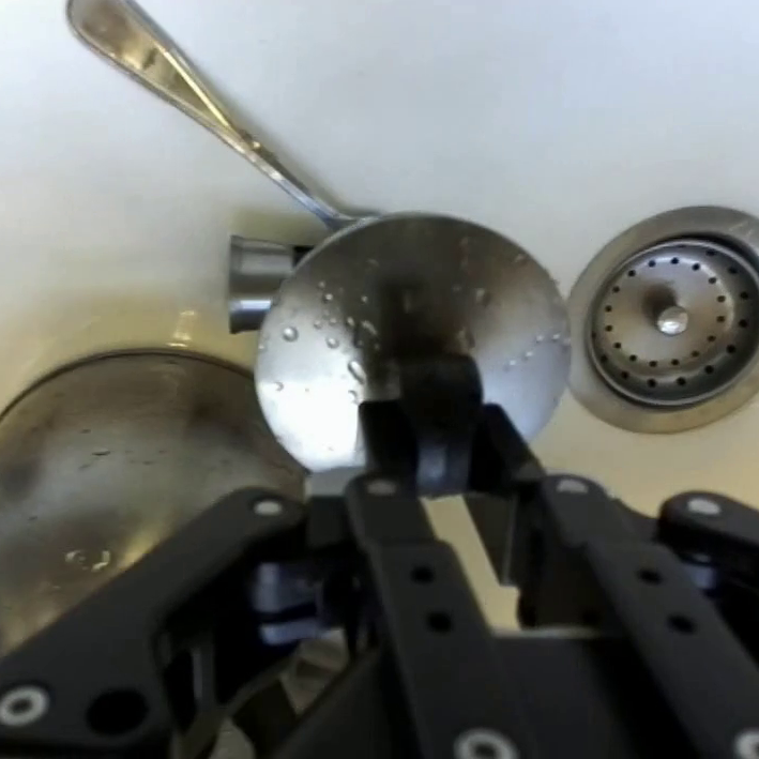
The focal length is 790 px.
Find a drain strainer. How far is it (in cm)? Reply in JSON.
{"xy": [679, 319], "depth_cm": 36.6}
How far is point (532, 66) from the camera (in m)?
0.317
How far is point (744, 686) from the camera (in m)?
0.076
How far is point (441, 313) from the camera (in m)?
0.180
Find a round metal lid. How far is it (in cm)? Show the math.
Position in the image: (343, 319)
Edges: (256, 358), (565, 309)
Size in the image = √((565 − 256)² + (358 − 309)²) = 313 px
Actual size ≈ 7.5 cm
Depth = focal length × actual size ÷ size in the image = 790 × 7.5 ÷ 313 = 18.9 cm
